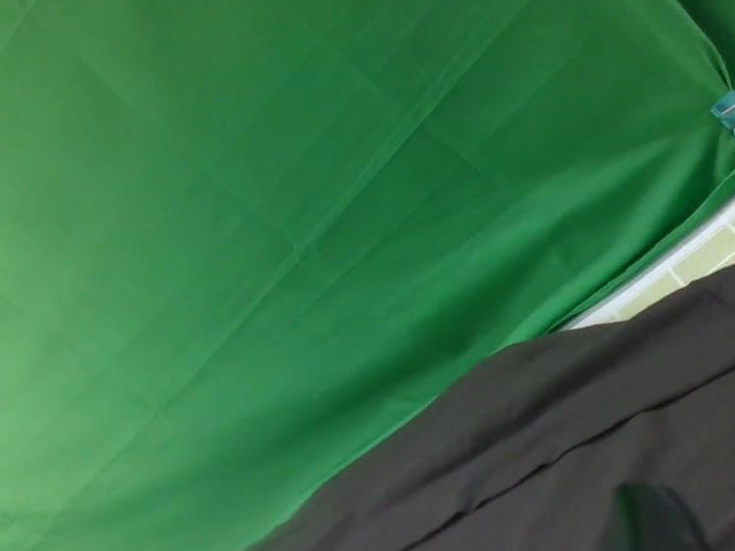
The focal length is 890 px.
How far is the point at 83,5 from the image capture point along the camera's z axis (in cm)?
62.9

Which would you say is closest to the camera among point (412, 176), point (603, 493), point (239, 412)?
point (603, 493)

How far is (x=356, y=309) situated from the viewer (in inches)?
27.93

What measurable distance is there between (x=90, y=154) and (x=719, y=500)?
19.19 inches

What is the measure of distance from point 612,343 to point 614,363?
13mm

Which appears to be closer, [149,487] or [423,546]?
[423,546]

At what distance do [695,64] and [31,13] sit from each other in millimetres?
459

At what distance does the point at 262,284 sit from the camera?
702 mm

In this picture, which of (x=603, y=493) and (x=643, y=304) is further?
(x=643, y=304)

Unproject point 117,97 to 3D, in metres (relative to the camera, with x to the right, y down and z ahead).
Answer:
(-0.175, -0.125, 0.651)

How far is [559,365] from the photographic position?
0.599 metres

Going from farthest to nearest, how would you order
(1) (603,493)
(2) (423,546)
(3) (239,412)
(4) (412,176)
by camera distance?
(3) (239,412) → (4) (412,176) → (2) (423,546) → (1) (603,493)

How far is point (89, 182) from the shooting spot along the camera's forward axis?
676 mm

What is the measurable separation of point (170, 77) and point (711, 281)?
15.48 inches

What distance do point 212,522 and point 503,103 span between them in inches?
17.19

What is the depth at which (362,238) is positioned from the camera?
2.254ft

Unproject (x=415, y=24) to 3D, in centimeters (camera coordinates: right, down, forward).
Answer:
(3.4, -17.4, 62.8)

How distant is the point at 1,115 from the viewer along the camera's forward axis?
0.660 meters

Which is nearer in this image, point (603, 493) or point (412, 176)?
point (603, 493)

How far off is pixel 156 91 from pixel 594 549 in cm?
42.8

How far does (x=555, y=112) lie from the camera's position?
646 millimetres

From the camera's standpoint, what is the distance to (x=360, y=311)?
2.329 ft

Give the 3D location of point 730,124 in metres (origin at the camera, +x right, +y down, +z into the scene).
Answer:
(0.263, -0.110, 0.639)
